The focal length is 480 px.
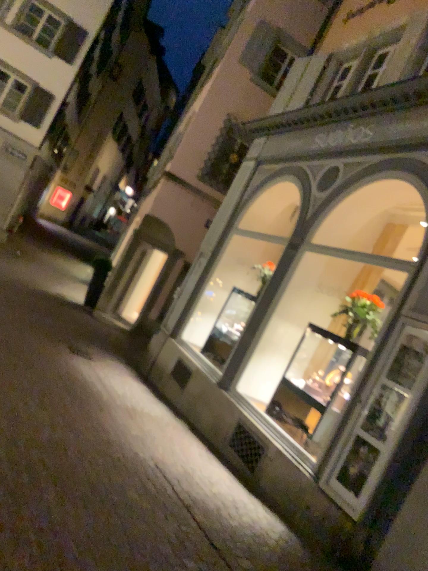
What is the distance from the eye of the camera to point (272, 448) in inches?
186

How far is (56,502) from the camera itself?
2.70 metres

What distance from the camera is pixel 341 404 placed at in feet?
14.9

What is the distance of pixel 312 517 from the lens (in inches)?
153

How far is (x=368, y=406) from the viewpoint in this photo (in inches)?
156

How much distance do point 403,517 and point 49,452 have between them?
2546mm

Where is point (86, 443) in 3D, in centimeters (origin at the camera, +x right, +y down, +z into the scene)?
(-101, 131, 382)

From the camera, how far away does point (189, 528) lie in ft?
10.4

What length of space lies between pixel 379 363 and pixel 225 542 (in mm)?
1888

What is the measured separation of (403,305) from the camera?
13.4ft

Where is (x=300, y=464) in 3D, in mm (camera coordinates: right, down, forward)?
(794, 1674, 4355)

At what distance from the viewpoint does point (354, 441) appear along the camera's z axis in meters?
3.96

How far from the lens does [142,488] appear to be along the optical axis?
3.47 meters

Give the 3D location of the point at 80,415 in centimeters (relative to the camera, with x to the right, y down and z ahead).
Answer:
(-124, 126, 447)
